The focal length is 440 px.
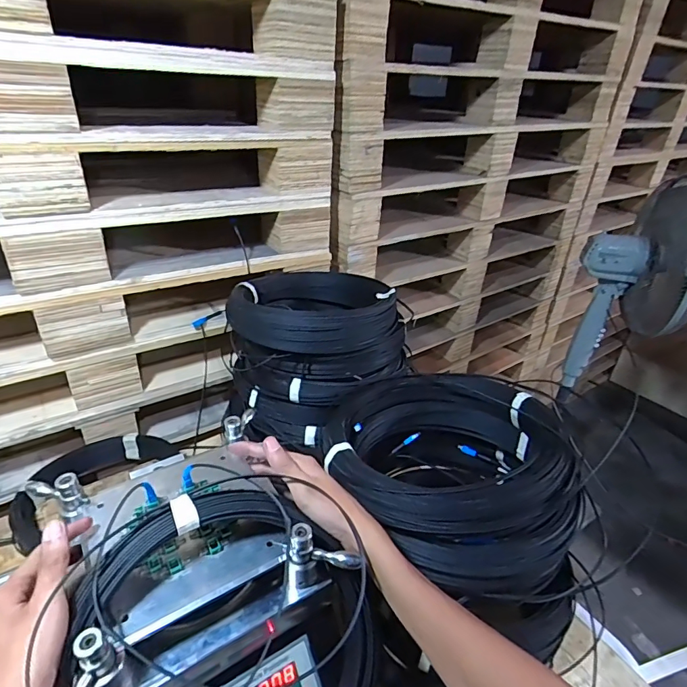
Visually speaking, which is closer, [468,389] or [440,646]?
[440,646]

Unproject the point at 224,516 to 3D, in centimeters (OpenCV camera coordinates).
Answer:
(-10.8, 15.7, 40.4)

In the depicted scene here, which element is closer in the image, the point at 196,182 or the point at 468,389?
the point at 468,389

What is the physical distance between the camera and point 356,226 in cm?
101.0

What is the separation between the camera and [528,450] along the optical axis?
0.640 m

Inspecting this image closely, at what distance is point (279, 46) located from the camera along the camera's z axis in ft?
2.559

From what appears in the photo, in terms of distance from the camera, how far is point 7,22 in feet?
1.879

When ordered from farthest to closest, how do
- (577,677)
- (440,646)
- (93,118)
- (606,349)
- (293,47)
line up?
(606,349), (93,118), (293,47), (577,677), (440,646)

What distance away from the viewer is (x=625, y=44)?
1.194 meters

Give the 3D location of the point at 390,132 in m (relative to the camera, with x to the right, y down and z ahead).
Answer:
(0.102, -0.459, 0.968)

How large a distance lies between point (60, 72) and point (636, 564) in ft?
6.671

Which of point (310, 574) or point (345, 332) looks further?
point (345, 332)

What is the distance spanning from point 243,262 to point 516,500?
66.7 centimetres

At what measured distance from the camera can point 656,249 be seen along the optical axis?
1120 mm

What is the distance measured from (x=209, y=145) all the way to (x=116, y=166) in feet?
1.134

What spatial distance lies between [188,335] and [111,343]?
0.143 meters

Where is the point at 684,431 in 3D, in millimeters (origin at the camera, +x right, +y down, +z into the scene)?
(1714, 443, 2232)

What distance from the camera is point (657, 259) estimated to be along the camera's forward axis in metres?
1.130

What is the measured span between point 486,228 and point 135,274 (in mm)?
934

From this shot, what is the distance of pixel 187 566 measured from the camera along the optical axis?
1.322 feet

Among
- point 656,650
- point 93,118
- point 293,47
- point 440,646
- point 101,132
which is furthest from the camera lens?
point 656,650

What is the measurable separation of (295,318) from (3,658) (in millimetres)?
509

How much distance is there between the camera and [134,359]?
865 mm
